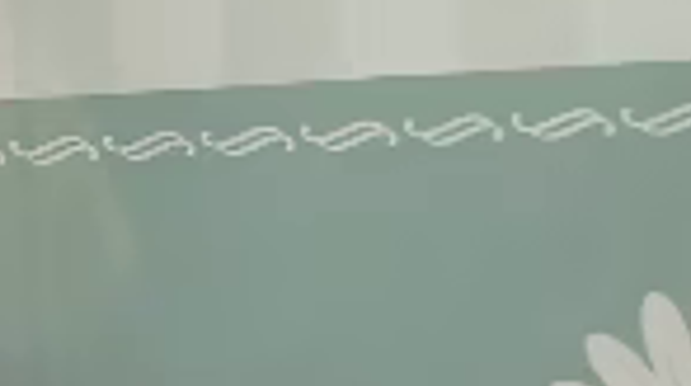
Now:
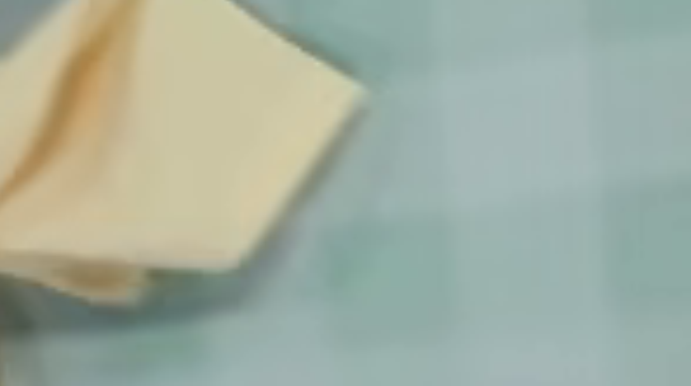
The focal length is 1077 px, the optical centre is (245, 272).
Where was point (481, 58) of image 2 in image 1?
out of view
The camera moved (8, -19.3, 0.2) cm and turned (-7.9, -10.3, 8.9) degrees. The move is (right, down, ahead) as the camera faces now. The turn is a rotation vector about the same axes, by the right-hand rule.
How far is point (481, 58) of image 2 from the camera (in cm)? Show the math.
In image 1: out of view, so can't triangulate
Depth ≈ 30.0 cm
